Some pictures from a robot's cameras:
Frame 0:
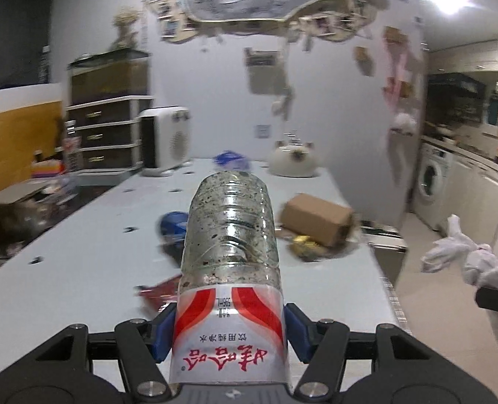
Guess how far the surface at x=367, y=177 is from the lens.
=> 110.7 centimetres
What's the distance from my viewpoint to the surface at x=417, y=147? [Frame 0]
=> 103.0 centimetres
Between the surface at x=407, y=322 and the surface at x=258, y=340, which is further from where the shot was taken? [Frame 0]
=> The surface at x=407, y=322
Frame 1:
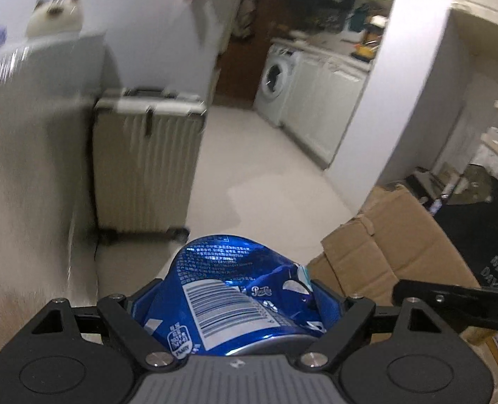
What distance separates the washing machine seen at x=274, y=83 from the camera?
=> 253.4 centimetres
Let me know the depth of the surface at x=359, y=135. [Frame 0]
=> 105.5 centimetres
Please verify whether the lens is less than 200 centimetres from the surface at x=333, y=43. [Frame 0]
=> Yes
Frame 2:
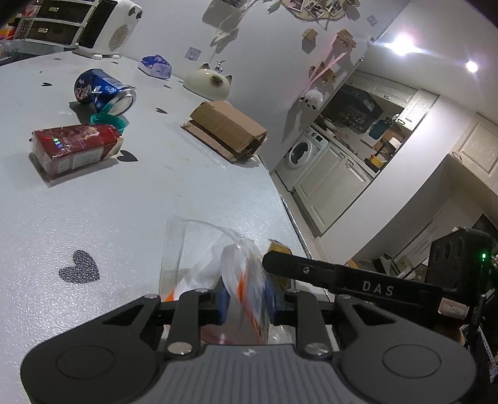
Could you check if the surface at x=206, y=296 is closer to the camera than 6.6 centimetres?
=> No
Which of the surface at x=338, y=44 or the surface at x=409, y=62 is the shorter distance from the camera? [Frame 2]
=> The surface at x=338, y=44
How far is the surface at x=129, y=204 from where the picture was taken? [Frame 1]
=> 84.0 centimetres
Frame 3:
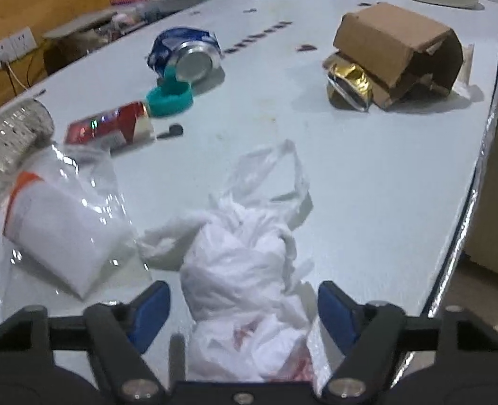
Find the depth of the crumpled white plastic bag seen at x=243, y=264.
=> 13.0 centimetres
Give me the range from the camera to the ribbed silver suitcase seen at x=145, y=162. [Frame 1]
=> 76.7 centimetres
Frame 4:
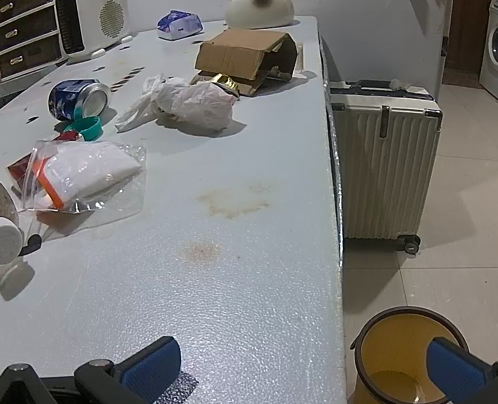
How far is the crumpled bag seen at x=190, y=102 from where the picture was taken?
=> 38.4 centimetres
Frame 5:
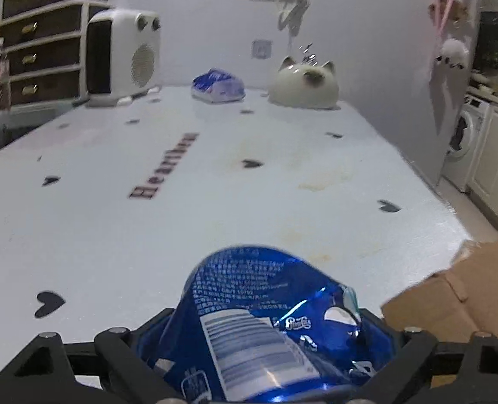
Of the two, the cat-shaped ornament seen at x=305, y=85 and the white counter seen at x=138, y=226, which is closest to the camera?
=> The white counter
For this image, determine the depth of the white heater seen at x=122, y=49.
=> 63.3 centimetres
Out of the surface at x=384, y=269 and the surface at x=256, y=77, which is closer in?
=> The surface at x=384, y=269
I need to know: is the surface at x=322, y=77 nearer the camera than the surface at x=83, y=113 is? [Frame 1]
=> No
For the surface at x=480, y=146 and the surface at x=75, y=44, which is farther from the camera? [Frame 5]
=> The surface at x=480, y=146
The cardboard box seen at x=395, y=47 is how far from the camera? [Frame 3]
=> 27.7 centimetres
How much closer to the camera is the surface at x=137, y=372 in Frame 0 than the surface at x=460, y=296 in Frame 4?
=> 97.6 centimetres
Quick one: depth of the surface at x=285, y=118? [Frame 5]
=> 63.9 centimetres
